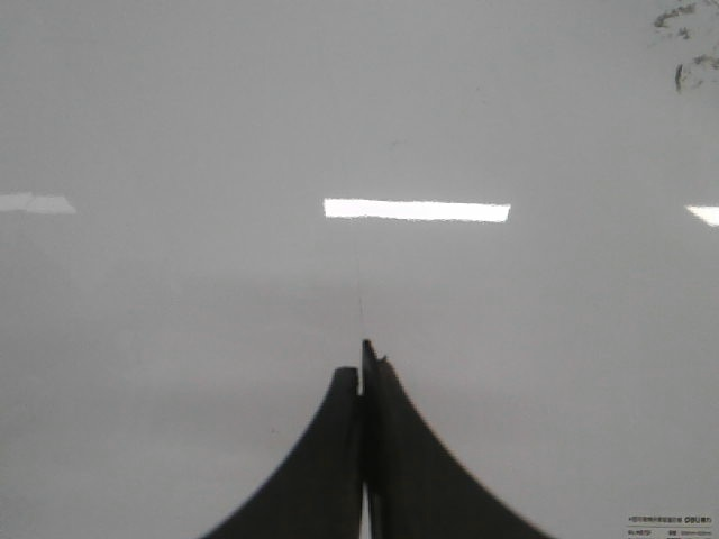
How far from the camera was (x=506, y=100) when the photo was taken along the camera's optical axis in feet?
1.024

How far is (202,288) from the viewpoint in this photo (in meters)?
0.318

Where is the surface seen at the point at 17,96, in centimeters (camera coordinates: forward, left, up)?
(32.2, 19.6, 9.3)

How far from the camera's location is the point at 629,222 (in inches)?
12.25

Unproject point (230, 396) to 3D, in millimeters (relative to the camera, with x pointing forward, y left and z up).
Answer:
(319, 72, -81)

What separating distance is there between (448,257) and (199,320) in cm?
14.7

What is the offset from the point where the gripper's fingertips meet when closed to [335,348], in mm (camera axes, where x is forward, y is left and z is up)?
(199, 15, -21)

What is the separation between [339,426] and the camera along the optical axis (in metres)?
0.087

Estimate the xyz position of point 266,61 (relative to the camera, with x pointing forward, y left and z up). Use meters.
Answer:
(0.315, 0.050, 0.111)

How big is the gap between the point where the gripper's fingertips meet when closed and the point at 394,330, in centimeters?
19.8

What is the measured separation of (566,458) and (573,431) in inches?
0.61

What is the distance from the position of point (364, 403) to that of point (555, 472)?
10.21 inches

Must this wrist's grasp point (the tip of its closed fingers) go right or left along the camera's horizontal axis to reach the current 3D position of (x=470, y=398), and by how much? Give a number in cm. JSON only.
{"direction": "right", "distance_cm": 6.1}

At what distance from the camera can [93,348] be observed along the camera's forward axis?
323 mm

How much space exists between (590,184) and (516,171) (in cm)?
4.2

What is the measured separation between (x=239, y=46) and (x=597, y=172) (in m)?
0.213

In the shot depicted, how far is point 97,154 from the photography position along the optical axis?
0.320 m

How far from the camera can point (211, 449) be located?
1.054 feet

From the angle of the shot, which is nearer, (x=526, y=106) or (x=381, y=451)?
(x=381, y=451)

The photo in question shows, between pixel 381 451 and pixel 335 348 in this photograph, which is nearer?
pixel 381 451

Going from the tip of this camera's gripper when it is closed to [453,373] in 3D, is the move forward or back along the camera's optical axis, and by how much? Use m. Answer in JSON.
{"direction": "forward", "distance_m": 0.196}

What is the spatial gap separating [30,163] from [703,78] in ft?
1.265

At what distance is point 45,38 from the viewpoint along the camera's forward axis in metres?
0.321

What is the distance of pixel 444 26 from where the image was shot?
31.2 centimetres
